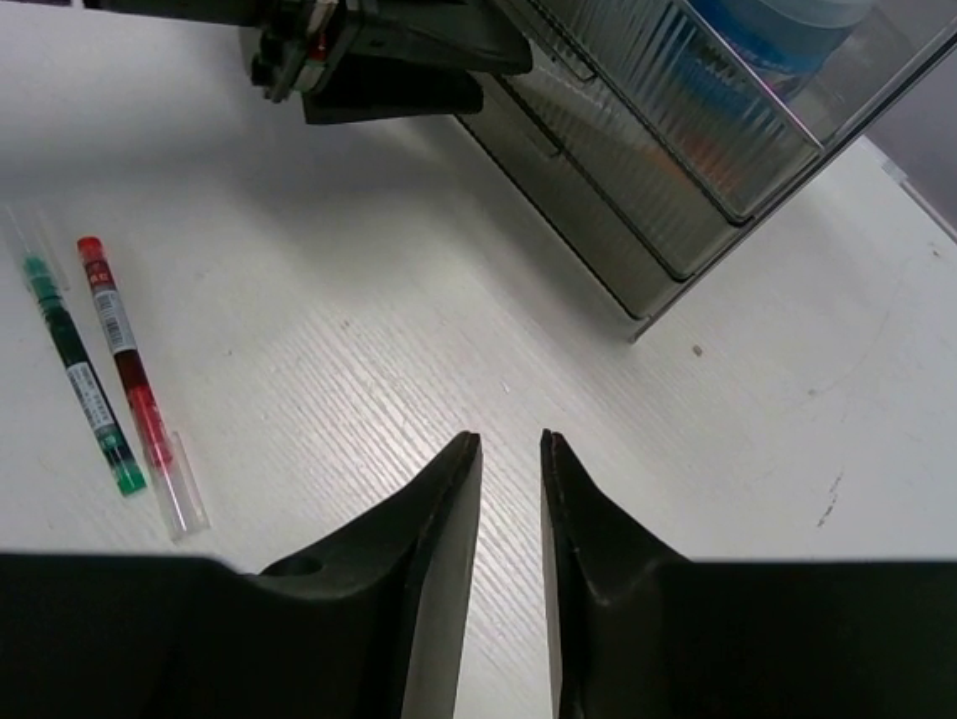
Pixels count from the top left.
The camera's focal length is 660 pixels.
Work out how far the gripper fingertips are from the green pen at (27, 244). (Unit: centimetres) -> Close to 27 centimetres.
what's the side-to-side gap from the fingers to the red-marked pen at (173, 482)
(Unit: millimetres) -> From here, 146 millimetres left.
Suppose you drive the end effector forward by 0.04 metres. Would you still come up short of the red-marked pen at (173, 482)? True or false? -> True.
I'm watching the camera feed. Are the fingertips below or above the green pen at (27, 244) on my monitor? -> In the photo, the fingertips are below the green pen at (27, 244).
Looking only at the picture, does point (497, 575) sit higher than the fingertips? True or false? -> False.
